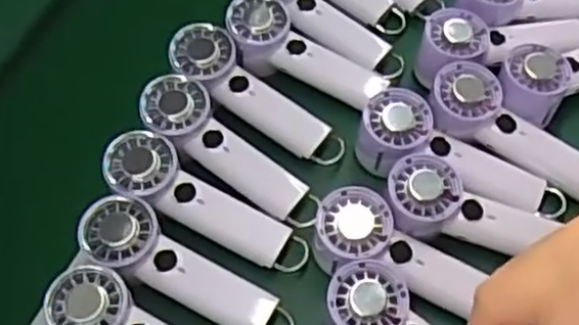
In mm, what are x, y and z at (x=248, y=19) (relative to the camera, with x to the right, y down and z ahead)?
(-40, -139, 701)

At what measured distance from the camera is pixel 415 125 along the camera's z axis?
640mm

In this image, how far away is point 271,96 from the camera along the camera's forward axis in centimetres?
69.9

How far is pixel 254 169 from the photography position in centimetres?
66.6

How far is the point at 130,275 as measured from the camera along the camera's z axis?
2.004ft

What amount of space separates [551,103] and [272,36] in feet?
0.896

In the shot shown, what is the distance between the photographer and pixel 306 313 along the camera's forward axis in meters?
0.621

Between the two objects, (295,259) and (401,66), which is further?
(401,66)

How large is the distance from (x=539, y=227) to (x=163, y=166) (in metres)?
0.332

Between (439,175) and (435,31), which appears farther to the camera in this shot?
(435,31)

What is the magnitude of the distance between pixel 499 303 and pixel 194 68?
40.8cm

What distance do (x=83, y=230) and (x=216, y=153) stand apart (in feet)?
0.438

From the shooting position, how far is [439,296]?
1.942 feet

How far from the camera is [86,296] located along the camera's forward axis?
584 mm

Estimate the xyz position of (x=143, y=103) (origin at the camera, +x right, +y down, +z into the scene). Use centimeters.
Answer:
(-12.8, -5.2, 64.3)

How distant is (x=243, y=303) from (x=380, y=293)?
0.399 ft

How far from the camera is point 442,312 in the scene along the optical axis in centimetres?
58.9

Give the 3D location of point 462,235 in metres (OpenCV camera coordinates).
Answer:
(0.148, 0.062, 0.611)

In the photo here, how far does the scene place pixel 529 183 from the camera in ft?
2.092

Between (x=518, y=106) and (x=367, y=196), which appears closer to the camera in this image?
(x=367, y=196)

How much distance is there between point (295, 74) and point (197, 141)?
0.126m
